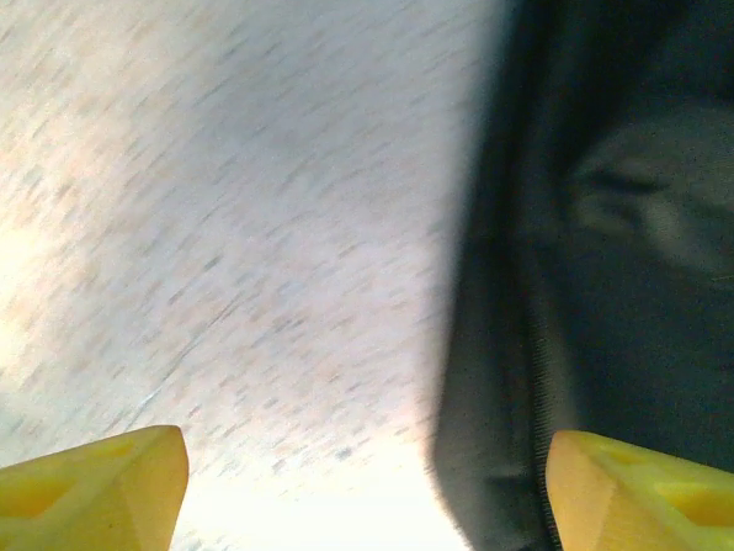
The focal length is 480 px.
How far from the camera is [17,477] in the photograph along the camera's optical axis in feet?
0.227

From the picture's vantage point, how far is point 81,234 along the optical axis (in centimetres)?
17.7

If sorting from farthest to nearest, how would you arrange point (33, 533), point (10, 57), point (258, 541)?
point (258, 541), point (10, 57), point (33, 533)

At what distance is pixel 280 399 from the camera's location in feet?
0.643

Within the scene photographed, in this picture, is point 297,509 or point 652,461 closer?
point 652,461

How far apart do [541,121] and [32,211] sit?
0.191 m

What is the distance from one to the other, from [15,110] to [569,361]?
8.71 inches

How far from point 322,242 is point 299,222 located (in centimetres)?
1.2

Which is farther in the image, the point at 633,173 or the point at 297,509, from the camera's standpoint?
the point at 297,509

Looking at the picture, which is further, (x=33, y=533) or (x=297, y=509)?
(x=297, y=509)

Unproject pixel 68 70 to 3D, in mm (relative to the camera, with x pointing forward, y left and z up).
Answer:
(174, 110, 75)

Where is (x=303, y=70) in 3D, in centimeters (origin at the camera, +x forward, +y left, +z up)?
(19.5, 2.6, 8.3)

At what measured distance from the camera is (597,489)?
2.95 inches

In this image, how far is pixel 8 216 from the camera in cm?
17.1

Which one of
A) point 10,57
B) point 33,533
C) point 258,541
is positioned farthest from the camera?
point 258,541

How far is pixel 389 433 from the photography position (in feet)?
0.682

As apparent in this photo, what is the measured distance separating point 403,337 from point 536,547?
9.5cm

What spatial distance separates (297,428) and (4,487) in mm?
137

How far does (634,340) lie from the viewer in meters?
0.182

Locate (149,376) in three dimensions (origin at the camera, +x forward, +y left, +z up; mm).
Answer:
(184, 84, -39)

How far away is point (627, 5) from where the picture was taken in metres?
0.167

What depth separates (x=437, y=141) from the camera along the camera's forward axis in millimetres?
210

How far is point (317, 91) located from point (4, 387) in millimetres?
164
